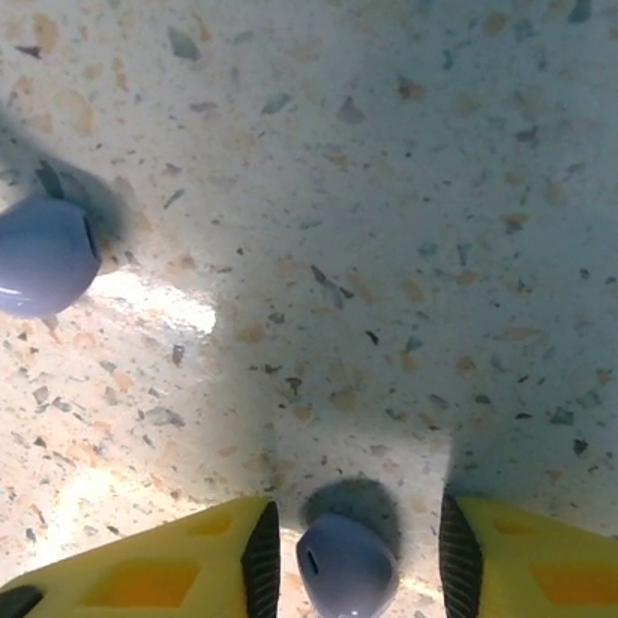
Tell me the distance from the viewpoint to the earbud at column 345, row 564. A rough figure will do.
Answer: The earbud at column 345, row 564 sits about 9cm away.
